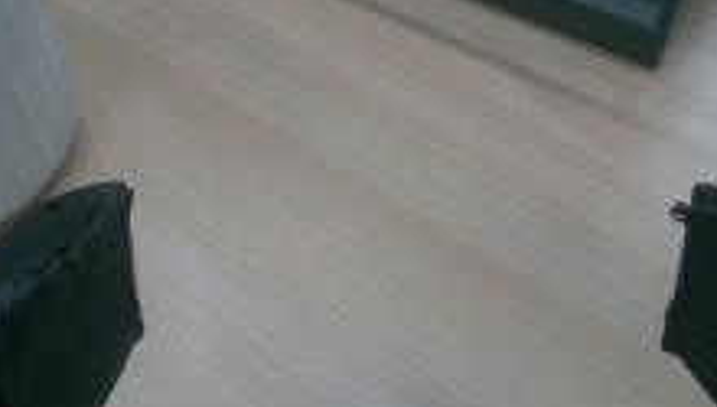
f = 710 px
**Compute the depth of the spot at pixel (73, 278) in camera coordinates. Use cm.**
7.9 centimeters

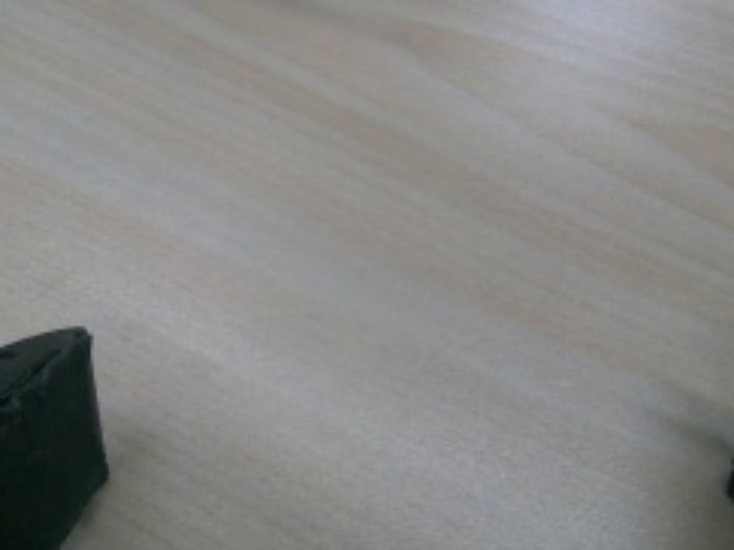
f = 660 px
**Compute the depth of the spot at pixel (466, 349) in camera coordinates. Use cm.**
10.7 centimeters

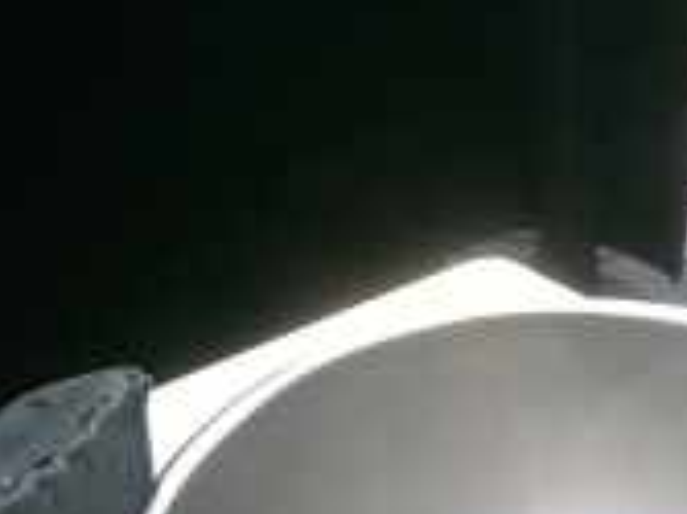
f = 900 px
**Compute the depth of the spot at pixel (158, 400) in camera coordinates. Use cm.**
50.4 centimeters

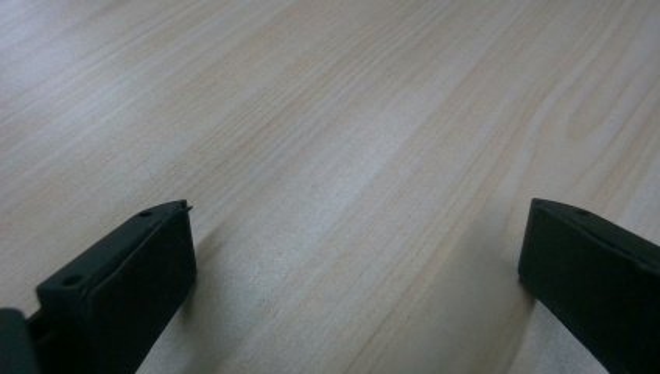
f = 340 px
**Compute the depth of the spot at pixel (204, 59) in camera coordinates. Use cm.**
13.7 centimeters

